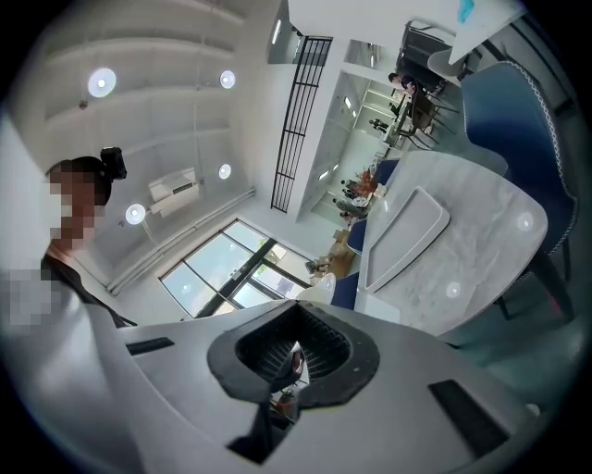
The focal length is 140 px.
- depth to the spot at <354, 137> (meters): 5.73
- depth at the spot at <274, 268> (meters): 4.24
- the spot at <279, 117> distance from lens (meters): 3.53
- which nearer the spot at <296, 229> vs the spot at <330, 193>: spot at <296, 229>
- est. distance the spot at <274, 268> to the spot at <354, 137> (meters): 6.84
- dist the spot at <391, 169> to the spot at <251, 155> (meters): 4.97
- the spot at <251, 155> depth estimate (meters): 4.64
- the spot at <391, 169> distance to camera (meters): 1.05
